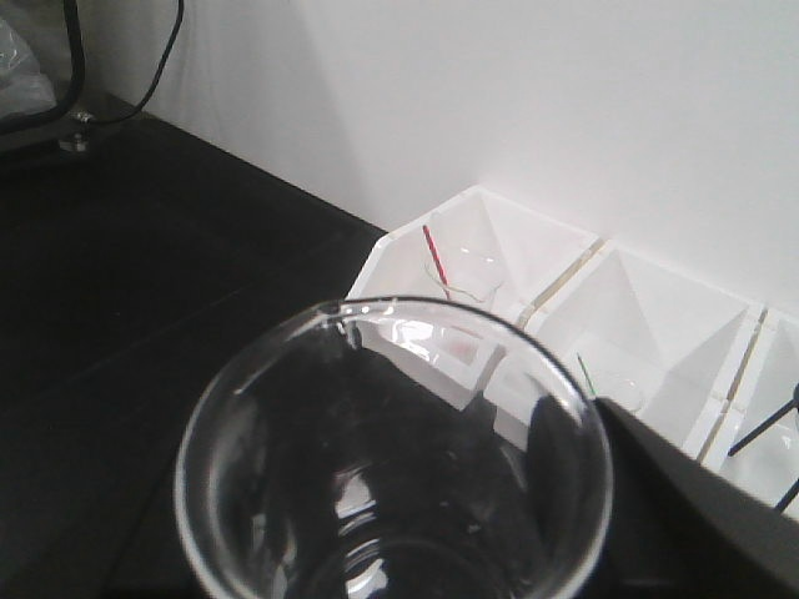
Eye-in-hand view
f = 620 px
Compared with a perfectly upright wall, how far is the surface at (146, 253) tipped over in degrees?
Approximately 90°.
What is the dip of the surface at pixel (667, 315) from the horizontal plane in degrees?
Approximately 88°.
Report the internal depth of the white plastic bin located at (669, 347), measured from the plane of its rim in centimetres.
Approximately 10.5cm.
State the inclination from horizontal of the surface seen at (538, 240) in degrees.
Approximately 73°.
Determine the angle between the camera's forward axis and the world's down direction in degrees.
Approximately 54°.
